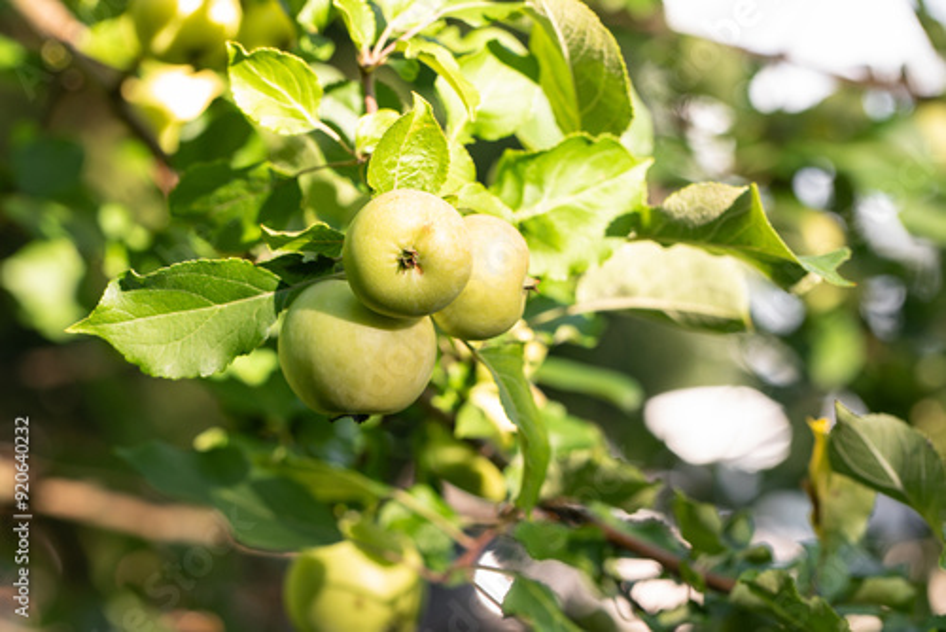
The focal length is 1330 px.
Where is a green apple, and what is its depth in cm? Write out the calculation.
Position in the image: (352, 352)
Endpoints: (282, 330), (428, 379)
Apparent span = √((428 − 282)² + (379 − 330)²) = 154 px
Actual span ≈ 5.6 cm
Distance from the camera = focal length × actual span ÷ apparent span = 1330 × 5.6 ÷ 154 = 48.4 cm
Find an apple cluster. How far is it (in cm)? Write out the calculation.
Position in the image: (402, 303)
Endpoints: (292, 388), (508, 222)
Apparent span = √((508 − 292)² + (388 − 222)²) = 272 px
Actual span ≈ 9.9 cm
Distance from the camera = focal length × actual span ÷ apparent span = 1330 × 9.9 ÷ 272 = 48.4 cm
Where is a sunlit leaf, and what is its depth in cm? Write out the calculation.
Position in the image: (188, 315)
Endpoints: (70, 332), (284, 299)
Apparent span = √((284 − 70)² + (332 − 299)²) = 217 px
Actual span ≈ 8.0 cm
Distance from the camera = focal length × actual span ÷ apparent span = 1330 × 8.0 ÷ 217 = 49.0 cm
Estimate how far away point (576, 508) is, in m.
0.716
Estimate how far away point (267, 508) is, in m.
0.695
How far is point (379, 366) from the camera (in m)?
0.486
